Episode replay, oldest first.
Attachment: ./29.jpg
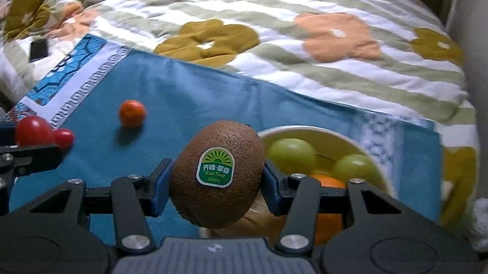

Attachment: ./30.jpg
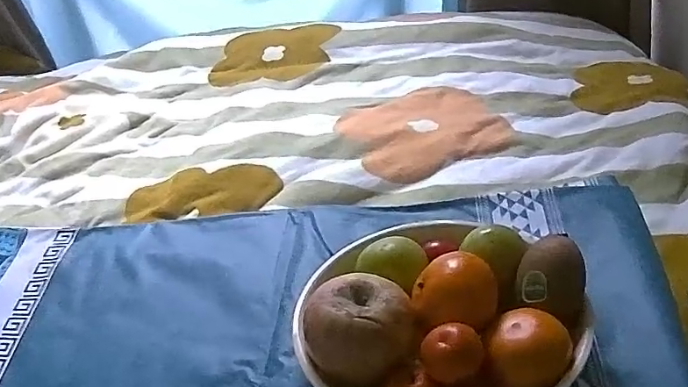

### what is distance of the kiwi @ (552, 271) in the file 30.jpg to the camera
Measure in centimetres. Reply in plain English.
I'd estimate 42.2 cm.

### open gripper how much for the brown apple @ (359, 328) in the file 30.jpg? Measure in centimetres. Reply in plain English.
Best guess: 6.7 cm.

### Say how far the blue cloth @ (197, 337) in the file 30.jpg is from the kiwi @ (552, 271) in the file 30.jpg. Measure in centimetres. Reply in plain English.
About 26.4 cm.

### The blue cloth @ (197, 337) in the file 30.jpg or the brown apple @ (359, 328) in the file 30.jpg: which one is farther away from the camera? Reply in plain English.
The more distant is the blue cloth.

